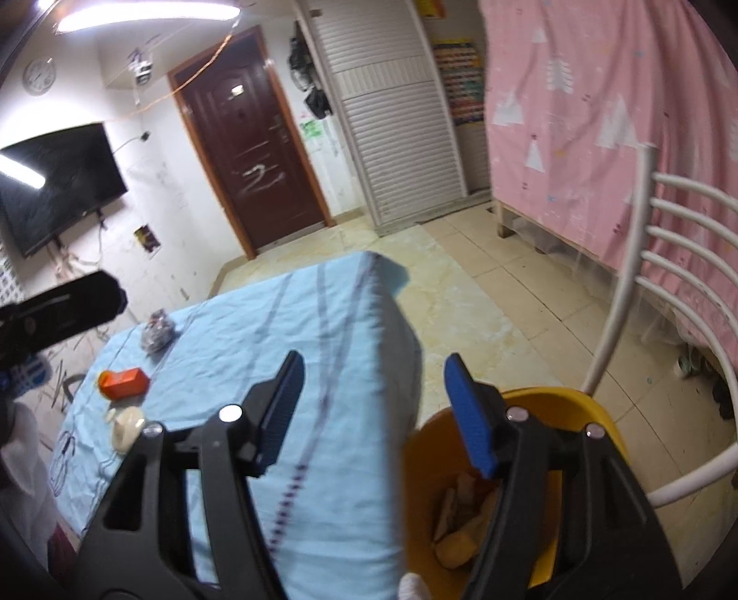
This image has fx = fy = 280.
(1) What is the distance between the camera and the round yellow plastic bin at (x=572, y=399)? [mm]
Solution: 218 millimetres
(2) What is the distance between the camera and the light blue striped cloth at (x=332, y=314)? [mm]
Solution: 258 millimetres
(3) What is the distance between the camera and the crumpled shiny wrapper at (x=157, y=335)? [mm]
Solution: 298 millimetres
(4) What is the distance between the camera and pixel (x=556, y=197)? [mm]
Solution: 1019 millimetres
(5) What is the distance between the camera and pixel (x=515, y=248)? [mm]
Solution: 1509 millimetres
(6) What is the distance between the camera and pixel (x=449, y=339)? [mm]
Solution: 1163 millimetres
